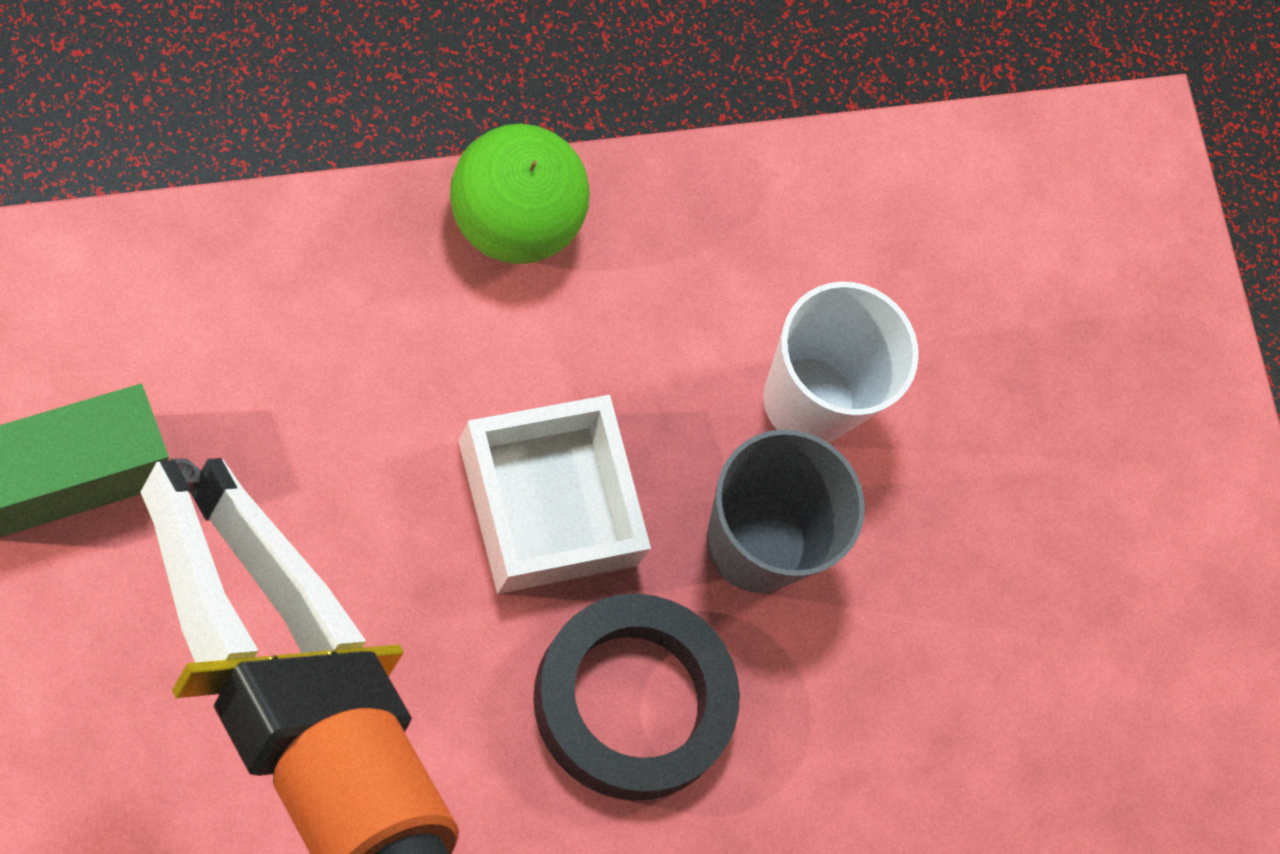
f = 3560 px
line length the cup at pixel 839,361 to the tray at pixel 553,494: 0.19 m.
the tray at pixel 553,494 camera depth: 2.05 m.
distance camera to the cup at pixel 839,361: 2.10 m.
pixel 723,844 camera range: 2.01 m.
